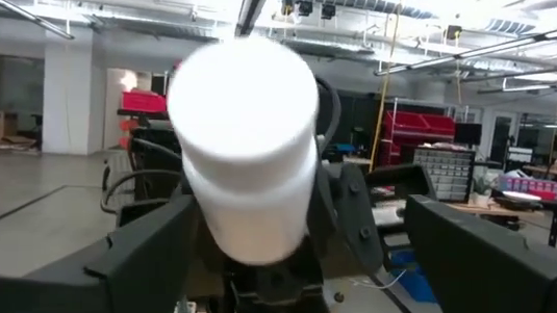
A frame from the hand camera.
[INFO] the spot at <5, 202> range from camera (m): 3.54
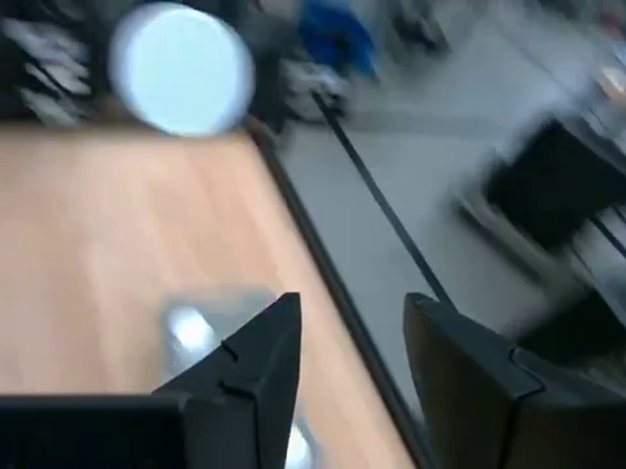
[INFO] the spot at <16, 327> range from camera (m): 0.43
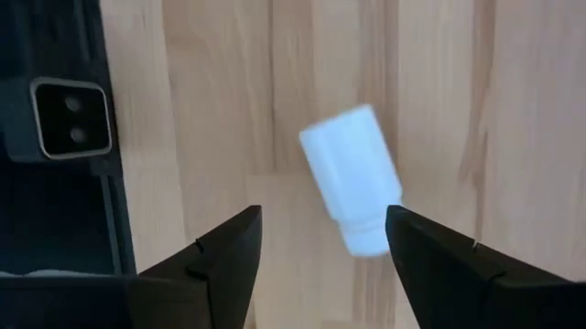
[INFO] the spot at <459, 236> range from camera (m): 0.08
